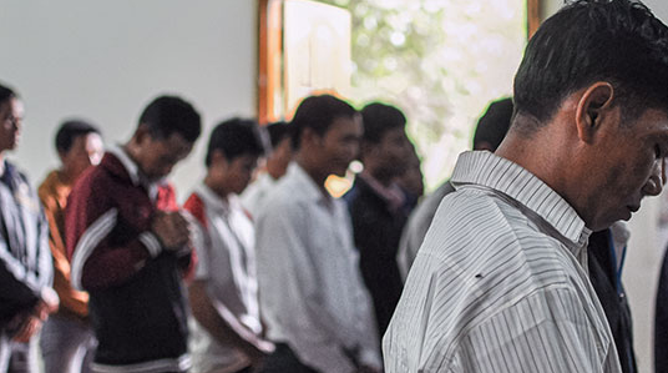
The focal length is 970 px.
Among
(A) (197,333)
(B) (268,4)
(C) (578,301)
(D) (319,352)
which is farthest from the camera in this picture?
(B) (268,4)

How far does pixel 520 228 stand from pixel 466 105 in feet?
15.3

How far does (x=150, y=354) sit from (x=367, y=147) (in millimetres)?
1161

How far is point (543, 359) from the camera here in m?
0.90

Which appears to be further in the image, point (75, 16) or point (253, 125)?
point (75, 16)

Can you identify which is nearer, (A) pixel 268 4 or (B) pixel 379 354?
(B) pixel 379 354

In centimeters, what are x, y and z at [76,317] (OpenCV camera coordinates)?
(-115, 58, 429)

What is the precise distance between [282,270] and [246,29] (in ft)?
9.49

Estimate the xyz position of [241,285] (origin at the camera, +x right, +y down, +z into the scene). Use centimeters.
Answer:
(-34, 36, 358)

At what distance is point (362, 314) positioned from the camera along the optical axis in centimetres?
313

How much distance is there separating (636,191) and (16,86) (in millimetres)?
5468

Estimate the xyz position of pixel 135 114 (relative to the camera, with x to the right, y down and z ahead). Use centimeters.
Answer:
(-119, -43, 578)

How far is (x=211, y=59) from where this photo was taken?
5.69 meters

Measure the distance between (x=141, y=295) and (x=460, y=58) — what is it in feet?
10.5

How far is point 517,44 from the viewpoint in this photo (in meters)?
5.48

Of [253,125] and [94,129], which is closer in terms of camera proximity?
[253,125]

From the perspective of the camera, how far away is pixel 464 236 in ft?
3.28

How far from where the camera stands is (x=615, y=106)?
1009 millimetres

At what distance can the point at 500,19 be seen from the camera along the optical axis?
17.9ft

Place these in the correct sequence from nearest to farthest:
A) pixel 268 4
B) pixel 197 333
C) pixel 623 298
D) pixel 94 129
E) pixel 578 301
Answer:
pixel 578 301, pixel 623 298, pixel 197 333, pixel 94 129, pixel 268 4

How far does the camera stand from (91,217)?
2.90 metres

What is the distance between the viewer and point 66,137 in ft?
15.6

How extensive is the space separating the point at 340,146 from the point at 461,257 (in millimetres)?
2249
